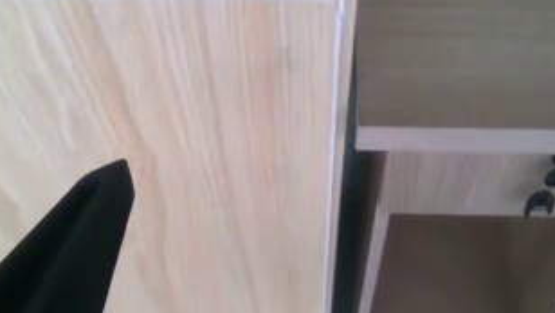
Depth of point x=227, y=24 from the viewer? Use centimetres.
38 centimetres
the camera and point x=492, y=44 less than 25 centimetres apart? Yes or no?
no
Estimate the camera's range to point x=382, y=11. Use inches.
20 inches
